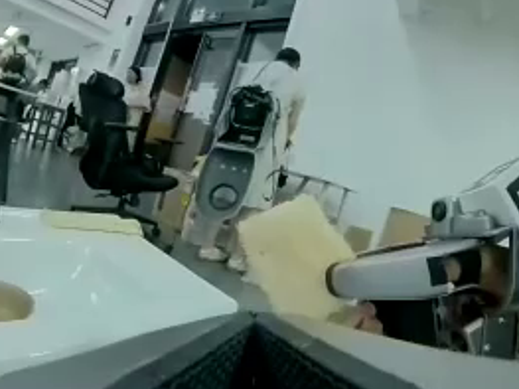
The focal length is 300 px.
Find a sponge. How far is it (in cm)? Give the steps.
Location: (295, 251)
Opposite edges: (267, 211), (335, 313)
Size in the image = sqrt((335 - 267)**2 + (313 - 211)**2) = 123 px
True size ~ 8.7 cm
Distance from the camera = focal length * true size / size in the image = 300 * 8.7 / 123 = 21.2 cm
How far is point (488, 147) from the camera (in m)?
1.843
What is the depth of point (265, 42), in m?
3.689
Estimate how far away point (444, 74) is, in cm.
207.7
